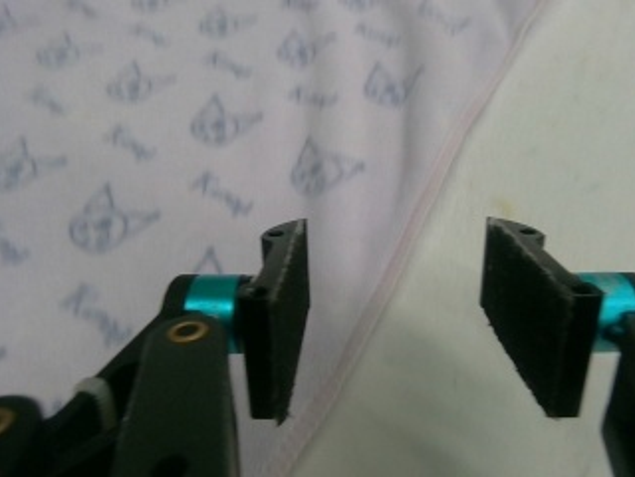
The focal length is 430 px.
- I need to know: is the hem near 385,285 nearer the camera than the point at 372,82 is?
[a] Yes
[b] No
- a
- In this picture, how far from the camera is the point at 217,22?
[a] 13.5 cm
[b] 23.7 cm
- b
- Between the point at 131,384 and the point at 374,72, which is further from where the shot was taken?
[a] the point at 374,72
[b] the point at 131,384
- a
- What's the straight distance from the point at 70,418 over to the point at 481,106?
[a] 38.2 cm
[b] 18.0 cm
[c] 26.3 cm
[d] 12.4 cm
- b
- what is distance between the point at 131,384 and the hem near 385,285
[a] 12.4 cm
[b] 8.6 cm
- b
